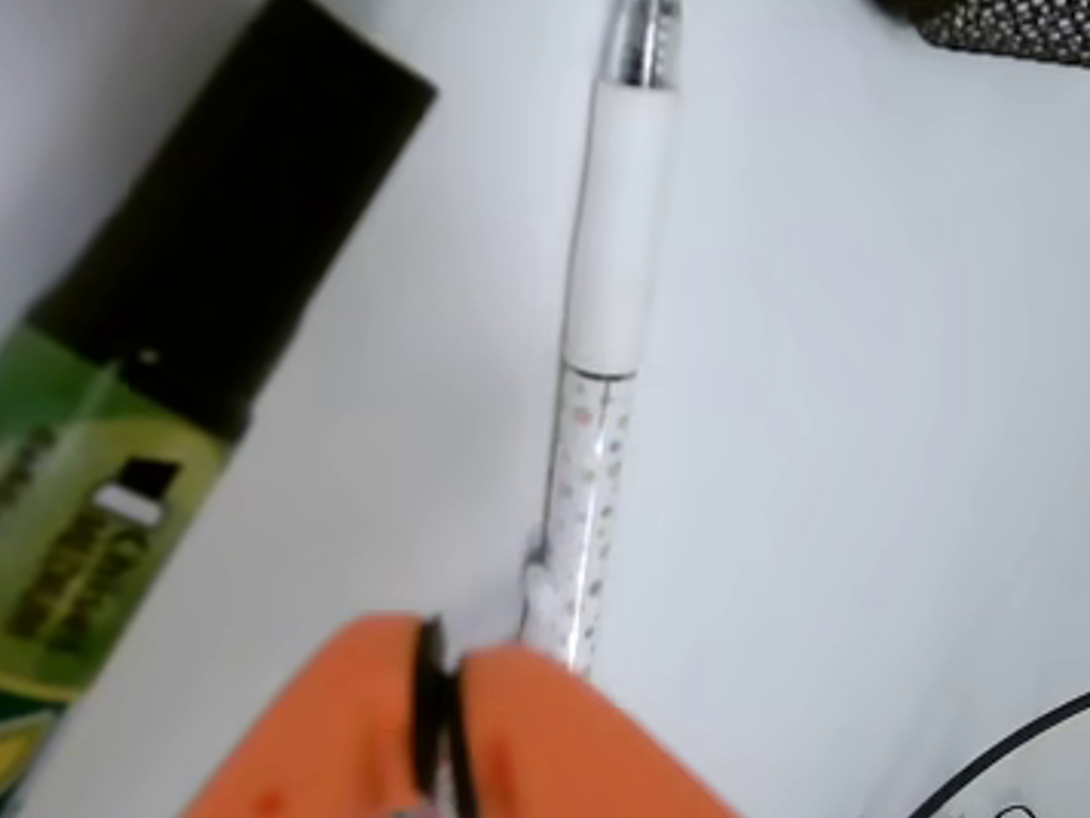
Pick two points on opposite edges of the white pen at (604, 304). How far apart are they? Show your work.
True span ≈ 1.1 cm
Edges: (568, 299), (649, 311)
Apparent span = √((649 - 568)² + (311 - 299)²) = 82 px
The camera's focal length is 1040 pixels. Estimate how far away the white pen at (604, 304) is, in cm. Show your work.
Distance from the camera = focal length × true span / apparent span = 1040 × 1.1 / 82 = 14.0 cm
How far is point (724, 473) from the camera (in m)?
0.204
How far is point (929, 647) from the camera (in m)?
0.409
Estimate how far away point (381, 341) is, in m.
0.118
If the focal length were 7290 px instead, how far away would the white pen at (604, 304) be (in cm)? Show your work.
Distance from the camera = focal length × true span / apparent span = 7290 × 1.1 / 82 = 97.8 cm
